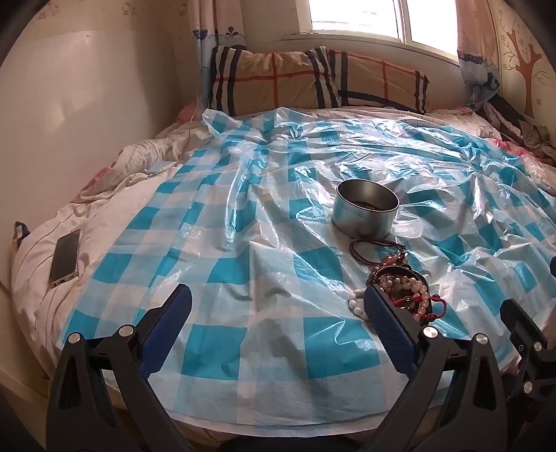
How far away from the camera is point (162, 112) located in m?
0.909

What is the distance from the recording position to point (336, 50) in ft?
2.605

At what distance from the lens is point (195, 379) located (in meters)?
0.138

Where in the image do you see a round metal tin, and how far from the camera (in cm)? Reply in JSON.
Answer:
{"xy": [365, 213], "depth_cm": 25.8}

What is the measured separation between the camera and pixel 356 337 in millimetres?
148

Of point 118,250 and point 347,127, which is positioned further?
point 347,127

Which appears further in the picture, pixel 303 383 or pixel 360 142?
pixel 360 142

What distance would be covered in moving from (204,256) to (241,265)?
6.4cm

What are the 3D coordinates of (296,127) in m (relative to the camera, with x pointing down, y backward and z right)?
(-0.362, -0.724, 0.075)

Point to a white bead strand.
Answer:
(357,306)

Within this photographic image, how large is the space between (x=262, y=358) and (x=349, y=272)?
0.139 meters

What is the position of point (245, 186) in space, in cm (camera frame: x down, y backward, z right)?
(-7.7, -40.9, -5.9)

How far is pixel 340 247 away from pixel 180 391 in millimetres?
243

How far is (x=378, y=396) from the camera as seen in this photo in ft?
0.351

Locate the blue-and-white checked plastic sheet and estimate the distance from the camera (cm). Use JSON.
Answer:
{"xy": [243, 264], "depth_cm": 25.4}

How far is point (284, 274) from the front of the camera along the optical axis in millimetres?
219

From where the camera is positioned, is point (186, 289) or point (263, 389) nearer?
point (186, 289)

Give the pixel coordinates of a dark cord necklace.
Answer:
[374, 248]

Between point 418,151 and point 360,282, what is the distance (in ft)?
1.550

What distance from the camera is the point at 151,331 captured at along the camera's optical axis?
2.59 inches

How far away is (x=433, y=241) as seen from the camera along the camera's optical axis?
0.842 ft
